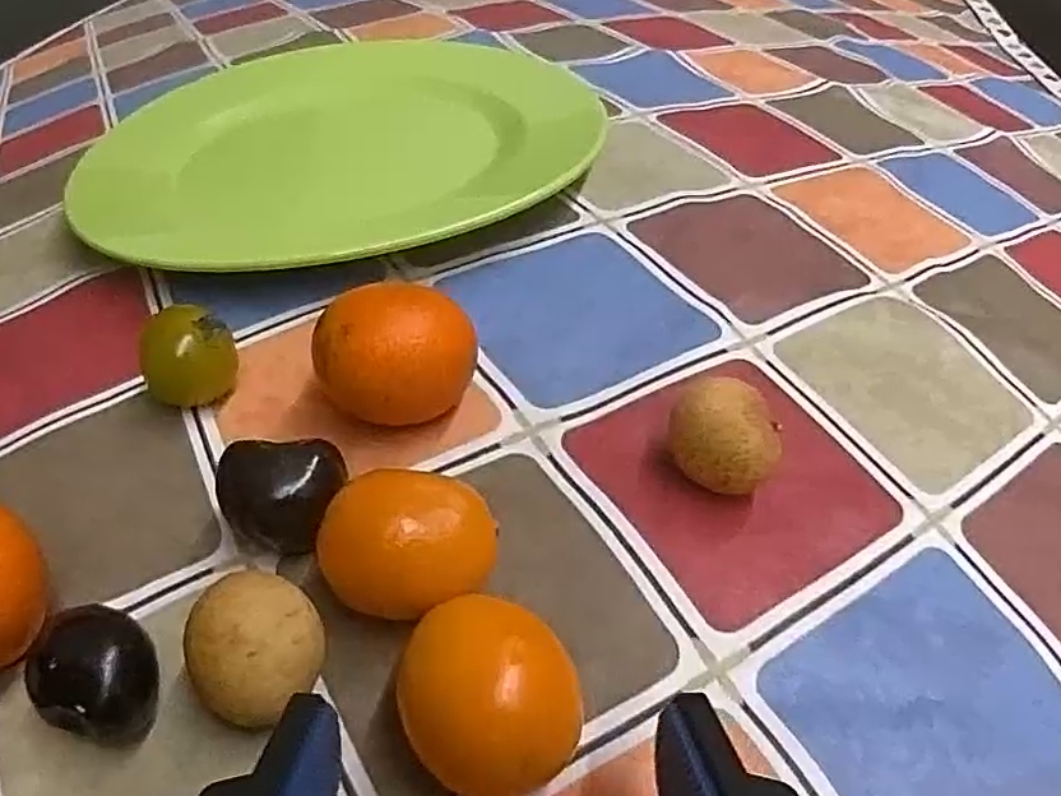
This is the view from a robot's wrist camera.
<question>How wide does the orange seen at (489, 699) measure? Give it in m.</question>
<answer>0.031</answer>
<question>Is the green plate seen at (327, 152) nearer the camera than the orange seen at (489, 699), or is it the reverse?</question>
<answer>orange</answer>
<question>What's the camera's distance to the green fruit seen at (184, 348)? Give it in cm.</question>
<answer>19.2</answer>
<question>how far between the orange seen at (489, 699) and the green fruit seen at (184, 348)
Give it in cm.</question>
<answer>12.7</answer>
